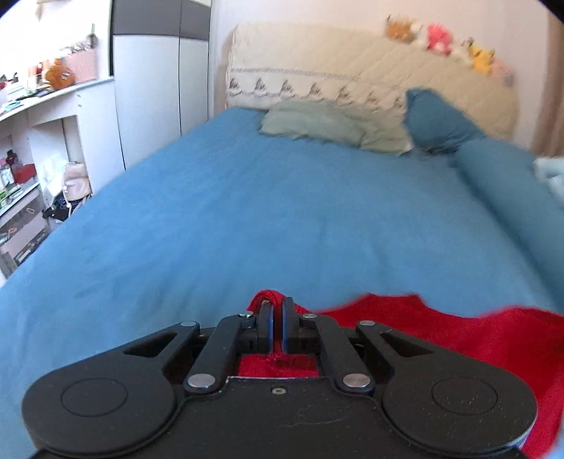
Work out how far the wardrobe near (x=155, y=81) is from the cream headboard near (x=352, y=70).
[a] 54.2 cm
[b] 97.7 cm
[b] 97.7 cm
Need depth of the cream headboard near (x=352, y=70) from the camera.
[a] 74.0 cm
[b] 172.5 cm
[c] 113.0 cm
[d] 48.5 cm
[c] 113.0 cm
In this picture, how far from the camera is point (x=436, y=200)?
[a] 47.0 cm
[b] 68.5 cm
[b] 68.5 cm
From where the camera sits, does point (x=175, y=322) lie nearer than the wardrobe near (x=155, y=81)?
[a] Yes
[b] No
[a] Yes
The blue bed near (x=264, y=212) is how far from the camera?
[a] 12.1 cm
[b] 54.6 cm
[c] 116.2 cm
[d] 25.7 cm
[b] 54.6 cm
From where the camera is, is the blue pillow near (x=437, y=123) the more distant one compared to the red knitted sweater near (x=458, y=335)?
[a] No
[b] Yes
[b] Yes
